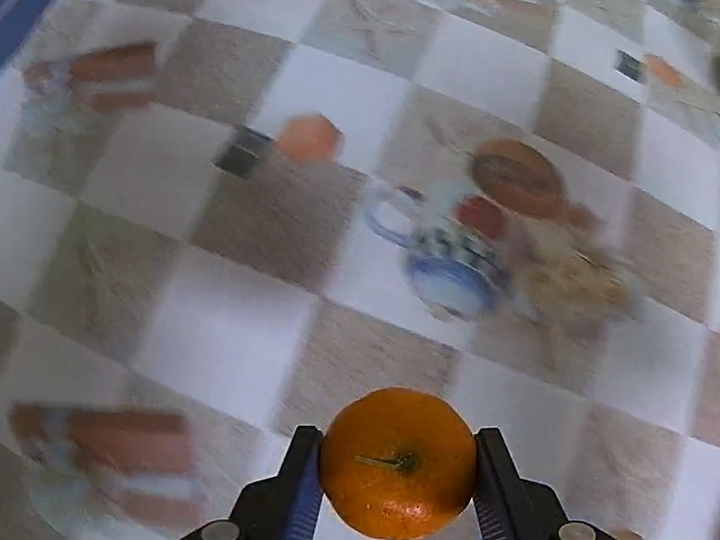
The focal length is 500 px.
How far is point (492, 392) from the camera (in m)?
0.21
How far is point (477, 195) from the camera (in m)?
0.23
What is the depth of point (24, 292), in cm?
19.2
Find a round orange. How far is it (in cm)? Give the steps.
Pixel: (398, 456)
Edge pixels: (319, 464), (476, 464)
Span in the image = 476 - 319 = 157 px
Physical span ≈ 3.5 cm
Depth = focal length · physical span / span in the image = 500 · 3.5 / 157 = 11.1 cm
